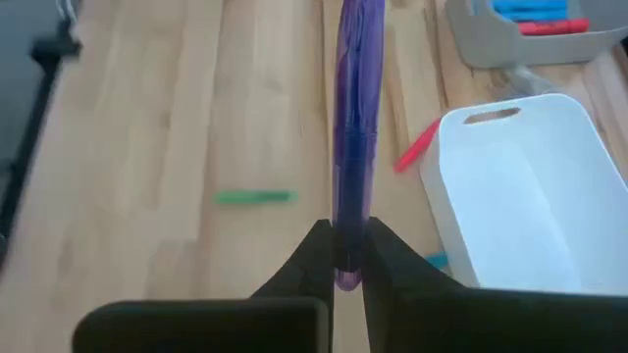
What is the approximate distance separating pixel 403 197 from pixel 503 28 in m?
0.21

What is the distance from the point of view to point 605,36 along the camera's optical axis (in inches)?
13.92

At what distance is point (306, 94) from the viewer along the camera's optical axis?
0.39 meters

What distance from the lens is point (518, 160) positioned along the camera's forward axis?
1.157ft

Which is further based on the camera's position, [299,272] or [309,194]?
[309,194]

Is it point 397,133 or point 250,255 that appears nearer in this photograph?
point 250,255

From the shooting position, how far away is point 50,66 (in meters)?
0.40

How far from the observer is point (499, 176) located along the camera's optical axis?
347 millimetres

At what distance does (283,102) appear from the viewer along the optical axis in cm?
38.4

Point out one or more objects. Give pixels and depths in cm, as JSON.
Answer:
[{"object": "purple marker", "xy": [355, 127], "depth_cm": 8.2}, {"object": "white tray", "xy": [549, 244], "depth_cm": 32.2}]

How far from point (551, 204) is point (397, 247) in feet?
1.13

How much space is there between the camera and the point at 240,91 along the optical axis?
0.39 meters

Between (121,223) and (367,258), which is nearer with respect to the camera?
(367,258)

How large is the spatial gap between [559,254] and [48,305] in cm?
51.0

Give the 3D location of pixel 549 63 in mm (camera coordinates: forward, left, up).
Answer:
(394, -300, 144)

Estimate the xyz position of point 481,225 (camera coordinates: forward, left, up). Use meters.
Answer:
(0.330, -0.178, -0.049)

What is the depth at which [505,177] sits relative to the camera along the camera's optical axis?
347mm

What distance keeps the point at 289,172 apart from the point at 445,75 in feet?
0.76
